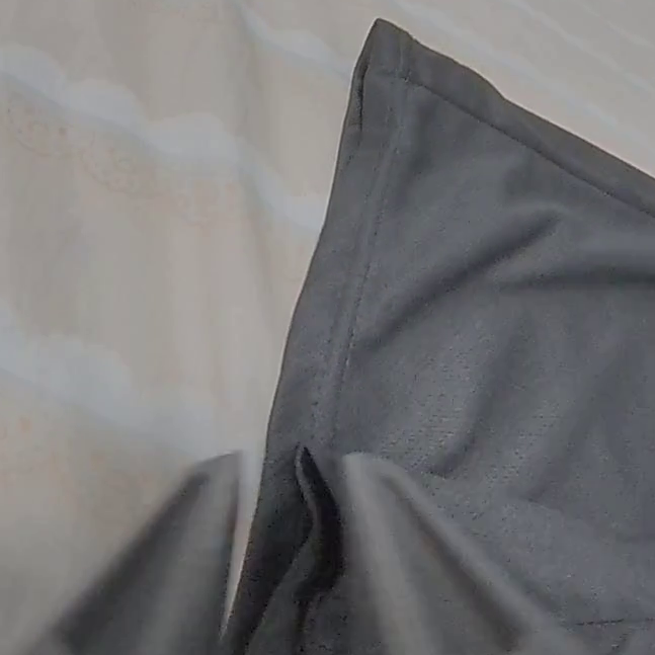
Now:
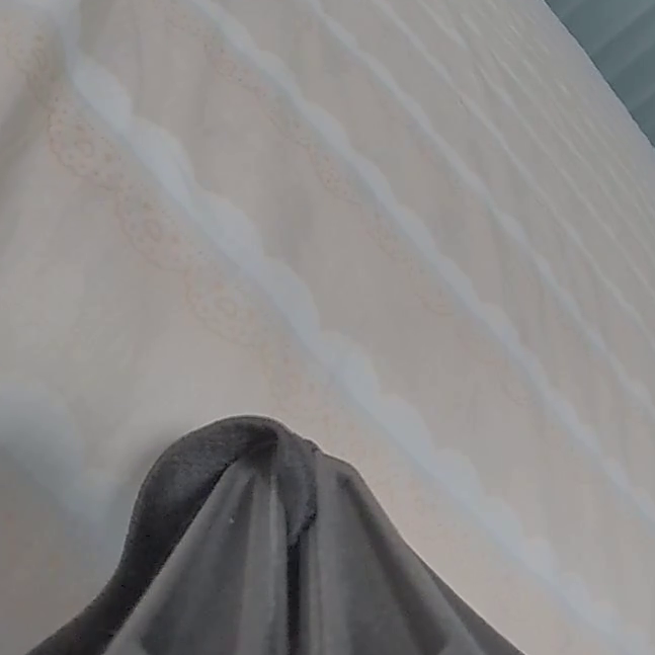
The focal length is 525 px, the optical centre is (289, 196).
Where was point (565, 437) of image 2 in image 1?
[588, 55]
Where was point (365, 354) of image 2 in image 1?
[440, 9]
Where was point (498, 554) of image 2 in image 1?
[568, 101]
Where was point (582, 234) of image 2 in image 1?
out of view
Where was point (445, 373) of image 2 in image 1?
[490, 18]
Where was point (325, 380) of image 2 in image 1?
[425, 18]
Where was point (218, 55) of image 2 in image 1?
out of view
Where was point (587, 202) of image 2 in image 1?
out of view
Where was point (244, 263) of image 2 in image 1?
out of view
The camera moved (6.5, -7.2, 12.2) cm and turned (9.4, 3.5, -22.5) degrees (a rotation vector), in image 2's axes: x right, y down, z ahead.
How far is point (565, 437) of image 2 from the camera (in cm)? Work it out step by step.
In image 1: (588, 55)
Lens distortion: too large to triangulate
Depth ≈ 20.8 cm
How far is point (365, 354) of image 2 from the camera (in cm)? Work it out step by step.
In image 1: (440, 9)
Lens distortion: too large to triangulate
Depth ≈ 16.3 cm
